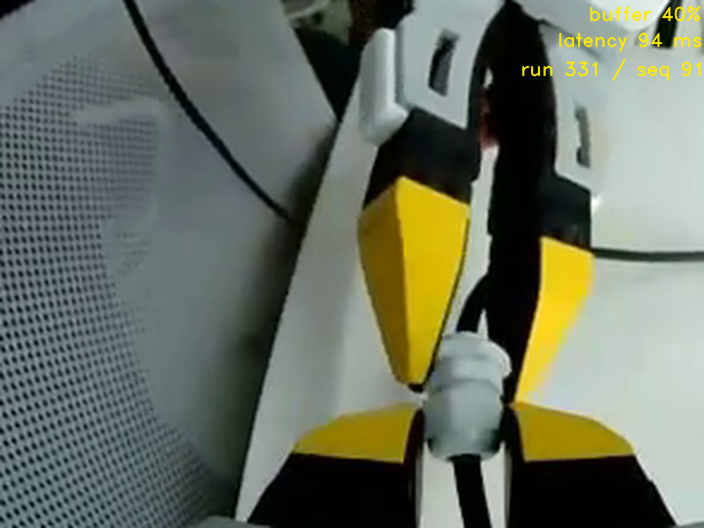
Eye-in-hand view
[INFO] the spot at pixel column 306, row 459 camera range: 3.5 inches
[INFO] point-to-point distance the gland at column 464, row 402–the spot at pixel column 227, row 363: 6.0 inches
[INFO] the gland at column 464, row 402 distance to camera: 4.4 inches
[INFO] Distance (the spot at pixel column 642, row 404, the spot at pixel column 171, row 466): 8.0 inches
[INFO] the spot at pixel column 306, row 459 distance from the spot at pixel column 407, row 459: 0.7 inches
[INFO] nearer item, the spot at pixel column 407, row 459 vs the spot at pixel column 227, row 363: the spot at pixel column 407, row 459
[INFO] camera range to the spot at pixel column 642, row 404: 7.8 inches
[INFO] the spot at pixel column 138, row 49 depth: 8.3 inches
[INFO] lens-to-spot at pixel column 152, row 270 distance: 8.3 inches
